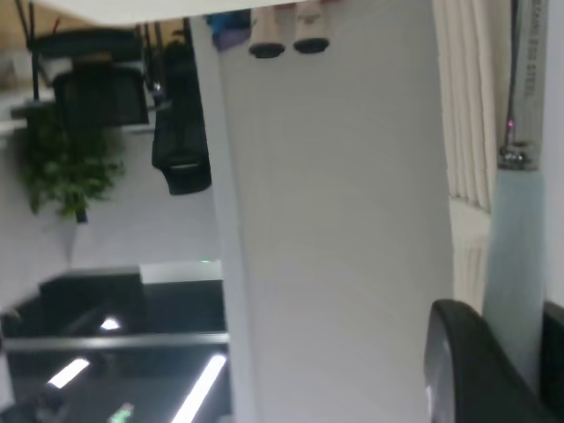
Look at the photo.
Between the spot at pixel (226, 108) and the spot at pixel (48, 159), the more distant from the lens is the spot at pixel (48, 159).
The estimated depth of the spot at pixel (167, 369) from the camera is 4.46 m.
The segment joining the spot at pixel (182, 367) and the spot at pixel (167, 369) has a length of 0.13 m.
